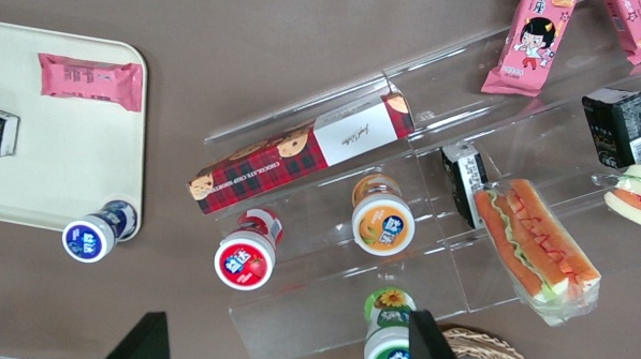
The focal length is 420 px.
1. how far to the red-lidded cup from the fingertips
Distance from the claw tips to the red-lidded cup is estimated at 23.5 cm.
2. What left-right shift would put the TCP in line with the green-lidded cup at <390, 355>?
Lining my fingers up with the green-lidded cup at <390, 355> takes a sideways move of 6.6 cm to the right.
3. At which pixel can you see an orange-lidded cup, and how far away, in centimeters?
<383, 228>, 36.4 cm
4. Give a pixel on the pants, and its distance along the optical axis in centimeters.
No pants in view, so I can't say.
